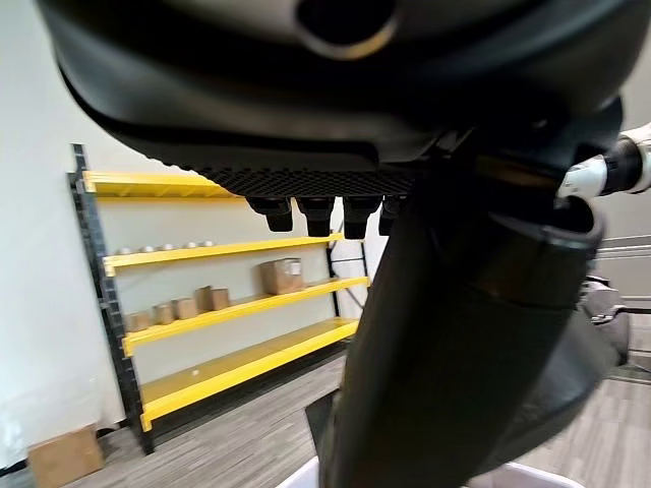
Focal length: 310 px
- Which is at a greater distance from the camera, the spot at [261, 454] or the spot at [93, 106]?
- The spot at [261, 454]
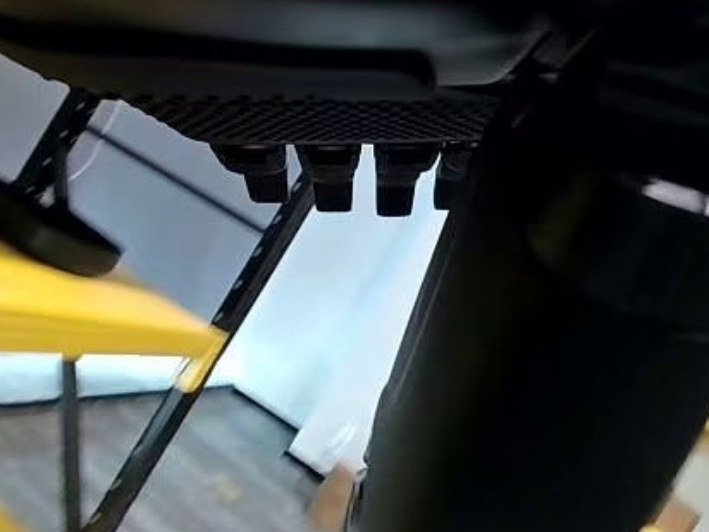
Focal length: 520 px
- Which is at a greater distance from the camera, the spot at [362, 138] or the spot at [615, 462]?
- The spot at [362, 138]
